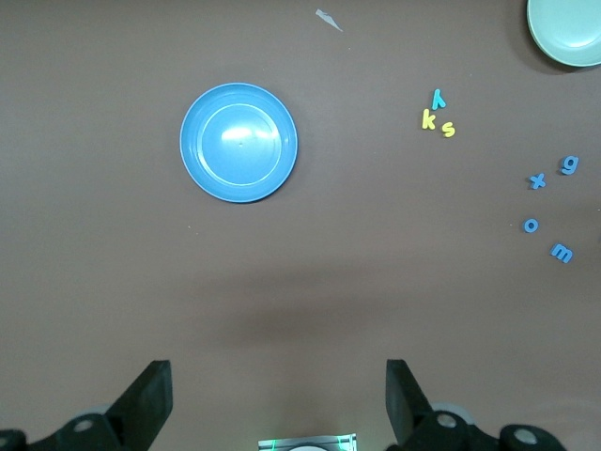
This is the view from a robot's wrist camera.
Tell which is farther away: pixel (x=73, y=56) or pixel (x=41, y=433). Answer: Pixel (x=41, y=433)
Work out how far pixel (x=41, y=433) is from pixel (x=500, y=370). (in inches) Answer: 35.8 in
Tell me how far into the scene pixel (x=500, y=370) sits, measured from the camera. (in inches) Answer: 27.7 in
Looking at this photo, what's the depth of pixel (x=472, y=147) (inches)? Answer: 25.2 in
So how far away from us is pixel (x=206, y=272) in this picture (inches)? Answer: 26.3 in
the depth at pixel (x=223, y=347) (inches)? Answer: 27.2 in
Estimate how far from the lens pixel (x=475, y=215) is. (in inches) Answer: 26.0 in
